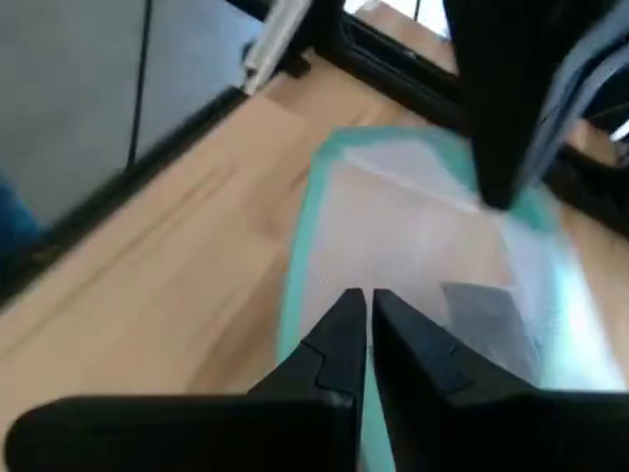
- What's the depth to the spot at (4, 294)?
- Depth: 0.222 metres.
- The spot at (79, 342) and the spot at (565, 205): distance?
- 0.431 metres or so.
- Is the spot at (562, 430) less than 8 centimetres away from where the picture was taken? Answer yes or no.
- yes
